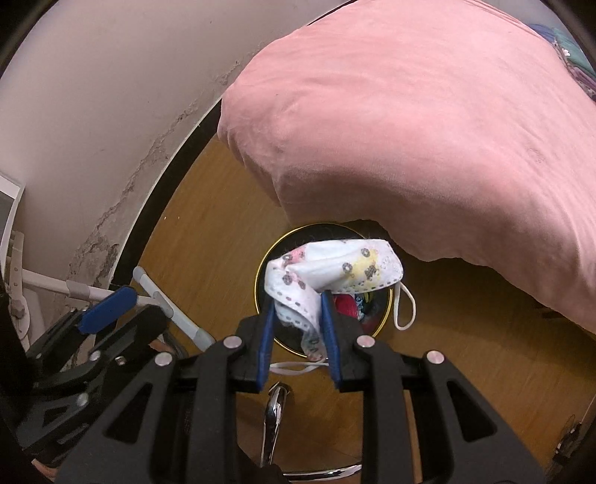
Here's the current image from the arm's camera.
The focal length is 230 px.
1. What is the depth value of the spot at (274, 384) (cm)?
57.3
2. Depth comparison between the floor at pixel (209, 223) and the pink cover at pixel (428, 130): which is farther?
floor
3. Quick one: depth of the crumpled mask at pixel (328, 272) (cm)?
11.8
